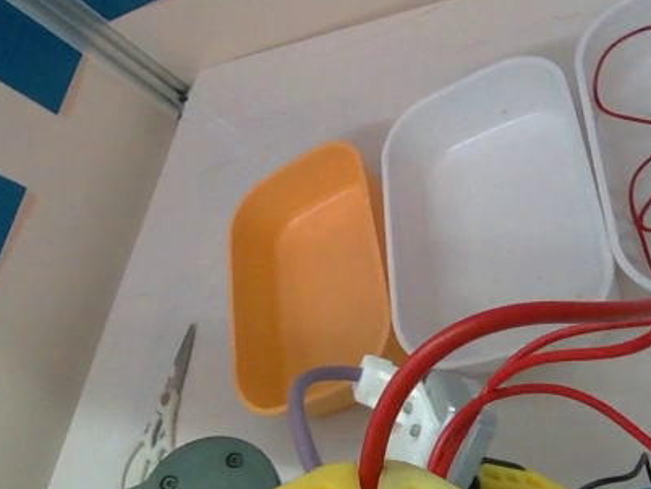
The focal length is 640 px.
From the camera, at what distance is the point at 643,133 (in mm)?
472

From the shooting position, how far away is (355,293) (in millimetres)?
588

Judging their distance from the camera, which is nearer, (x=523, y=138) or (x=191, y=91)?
(x=523, y=138)

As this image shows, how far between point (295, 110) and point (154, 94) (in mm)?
309

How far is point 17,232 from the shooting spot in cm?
81.4

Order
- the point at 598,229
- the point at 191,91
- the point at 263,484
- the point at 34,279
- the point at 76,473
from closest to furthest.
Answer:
the point at 263,484, the point at 598,229, the point at 76,473, the point at 34,279, the point at 191,91

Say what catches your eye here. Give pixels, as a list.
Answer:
- red cable (543,316)

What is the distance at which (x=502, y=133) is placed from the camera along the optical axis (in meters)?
0.56

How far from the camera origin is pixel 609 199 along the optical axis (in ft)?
1.33

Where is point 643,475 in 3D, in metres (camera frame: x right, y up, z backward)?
(0.202, -0.146, -0.385)

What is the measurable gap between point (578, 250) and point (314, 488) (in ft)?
1.43

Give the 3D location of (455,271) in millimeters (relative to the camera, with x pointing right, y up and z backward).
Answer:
(110, -23, -532)

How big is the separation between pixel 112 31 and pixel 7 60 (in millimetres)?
146

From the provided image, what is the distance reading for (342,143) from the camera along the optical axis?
0.59m

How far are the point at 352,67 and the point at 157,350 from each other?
1.292 ft

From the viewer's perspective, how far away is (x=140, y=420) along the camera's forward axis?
709 millimetres

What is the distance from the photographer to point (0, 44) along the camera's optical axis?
813 millimetres

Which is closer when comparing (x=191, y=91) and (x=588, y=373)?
(x=588, y=373)
